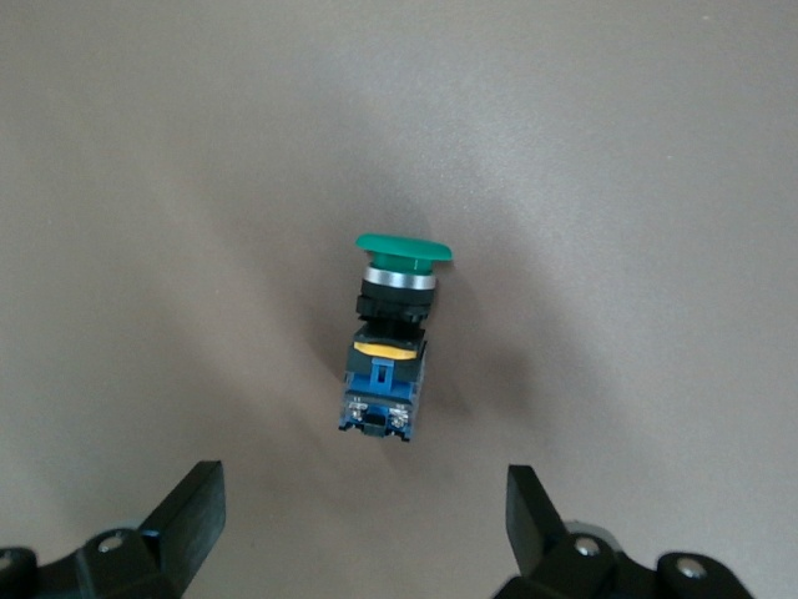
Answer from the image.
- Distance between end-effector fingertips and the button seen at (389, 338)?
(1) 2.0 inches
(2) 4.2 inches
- 1
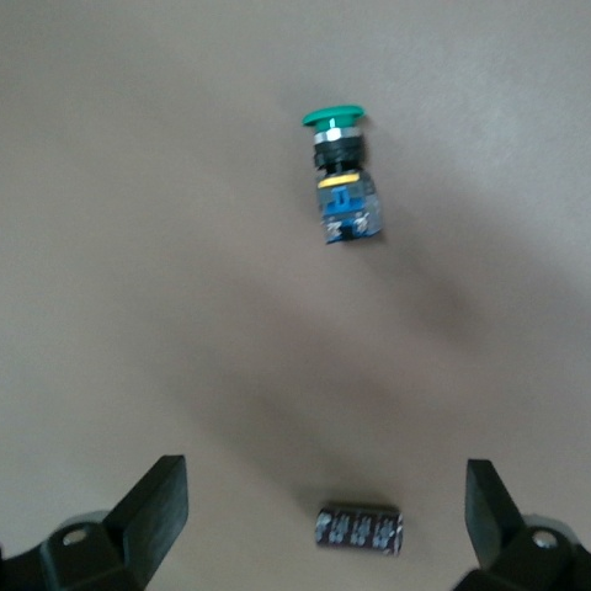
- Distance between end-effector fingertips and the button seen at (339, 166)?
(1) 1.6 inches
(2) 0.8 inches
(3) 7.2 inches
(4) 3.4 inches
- 3
